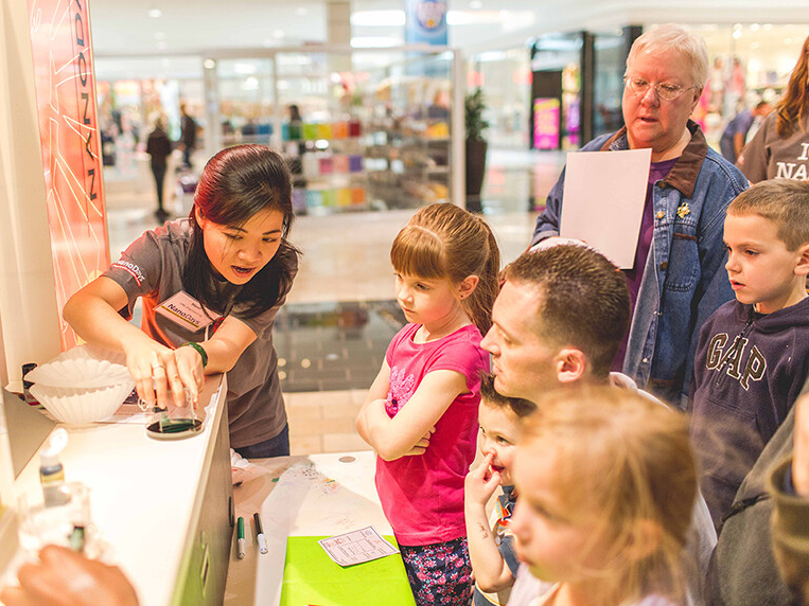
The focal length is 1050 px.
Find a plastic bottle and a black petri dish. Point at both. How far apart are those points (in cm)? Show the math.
Plastic bottle: pixel (53, 469), depth ≈ 127.0 cm
Black petri dish: pixel (174, 429), depth ≈ 151.9 cm
Difference across the image ≈ 10.5 cm
Depth difference = 151.9 − 127.0 = 24.9 cm
Total distance = √(difference across the image² + depth difference²) = √(10.5² + 24.9²) = 27.0 cm
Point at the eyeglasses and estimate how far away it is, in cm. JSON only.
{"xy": [658, 87], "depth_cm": 206.3}
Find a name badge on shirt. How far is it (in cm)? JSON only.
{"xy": [186, 312], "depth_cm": 189.0}
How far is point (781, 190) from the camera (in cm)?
187.5
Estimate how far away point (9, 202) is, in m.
1.815
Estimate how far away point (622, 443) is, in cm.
116.2
